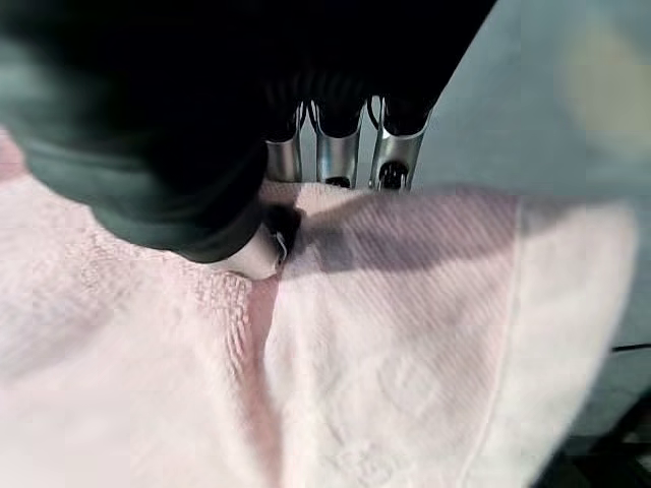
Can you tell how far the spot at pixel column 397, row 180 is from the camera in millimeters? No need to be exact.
~122 mm.
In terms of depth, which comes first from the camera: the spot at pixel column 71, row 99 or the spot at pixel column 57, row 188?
The spot at pixel column 71, row 99.
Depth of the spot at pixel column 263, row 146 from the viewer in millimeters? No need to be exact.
~79 mm.
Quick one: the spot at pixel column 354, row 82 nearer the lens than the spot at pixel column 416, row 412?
Yes.
